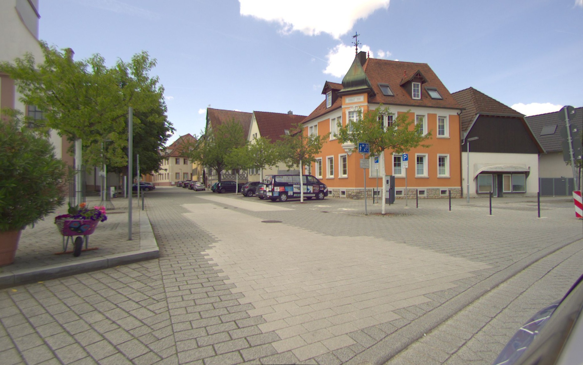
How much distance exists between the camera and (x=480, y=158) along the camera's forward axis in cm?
2686

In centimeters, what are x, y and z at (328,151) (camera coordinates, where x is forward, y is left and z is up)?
(2755, -376, 240)

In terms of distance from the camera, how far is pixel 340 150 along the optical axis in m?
25.9

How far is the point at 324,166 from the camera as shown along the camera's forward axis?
28.2 m

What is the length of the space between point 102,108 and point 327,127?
21.6 m

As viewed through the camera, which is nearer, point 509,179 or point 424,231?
point 424,231

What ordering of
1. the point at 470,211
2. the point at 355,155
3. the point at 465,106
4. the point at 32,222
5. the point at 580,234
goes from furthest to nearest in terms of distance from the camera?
the point at 465,106, the point at 355,155, the point at 470,211, the point at 580,234, the point at 32,222

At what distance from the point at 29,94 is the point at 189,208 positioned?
9.24m

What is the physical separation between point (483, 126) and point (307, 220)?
23877mm

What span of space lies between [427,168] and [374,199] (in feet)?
21.3

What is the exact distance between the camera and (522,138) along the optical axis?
28.0 m

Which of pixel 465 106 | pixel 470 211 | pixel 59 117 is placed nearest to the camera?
pixel 59 117

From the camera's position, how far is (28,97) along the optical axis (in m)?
8.57

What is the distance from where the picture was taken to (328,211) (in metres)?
15.0

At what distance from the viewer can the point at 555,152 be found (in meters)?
32.0

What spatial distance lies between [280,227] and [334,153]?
1829 cm

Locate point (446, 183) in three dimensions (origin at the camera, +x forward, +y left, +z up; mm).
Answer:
(25988, -13731, -340)

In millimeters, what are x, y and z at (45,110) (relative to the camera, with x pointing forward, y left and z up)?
(7162, 5753, 1554)

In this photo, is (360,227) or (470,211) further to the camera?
(470,211)

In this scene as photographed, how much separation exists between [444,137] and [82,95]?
85.9 ft

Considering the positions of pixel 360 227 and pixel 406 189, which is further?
pixel 406 189

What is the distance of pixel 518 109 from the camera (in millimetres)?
28008

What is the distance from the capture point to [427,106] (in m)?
25.4
